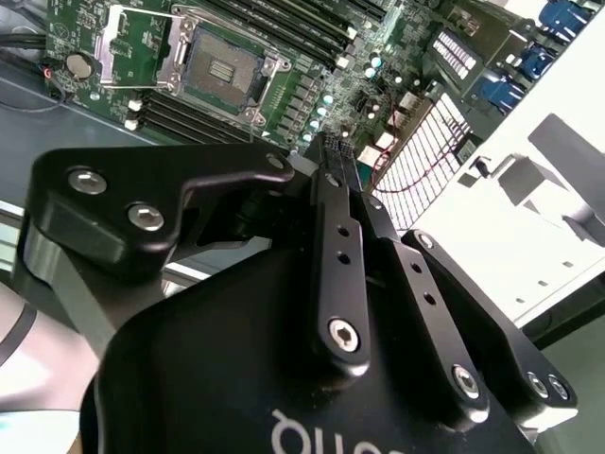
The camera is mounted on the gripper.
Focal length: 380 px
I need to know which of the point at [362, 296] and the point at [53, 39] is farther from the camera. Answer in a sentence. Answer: From the camera's viewpoint, the farther of the point at [362, 296] and the point at [53, 39] is the point at [53, 39].
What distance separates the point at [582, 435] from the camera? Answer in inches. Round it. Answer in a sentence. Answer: By my estimate, the point at [582, 435] is 65 inches from the camera.
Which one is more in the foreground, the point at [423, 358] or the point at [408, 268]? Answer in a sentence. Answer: Of the two, the point at [423, 358] and the point at [408, 268], the one nearest the camera is the point at [423, 358].
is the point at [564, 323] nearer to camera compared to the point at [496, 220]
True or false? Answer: False.
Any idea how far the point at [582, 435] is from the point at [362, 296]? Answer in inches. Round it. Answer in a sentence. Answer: The direct distance between the point at [582, 435] and the point at [362, 296] works out to 87 inches.
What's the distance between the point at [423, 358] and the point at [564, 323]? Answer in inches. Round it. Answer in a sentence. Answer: The distance from the point at [423, 358] to the point at [564, 323] is 85 inches.
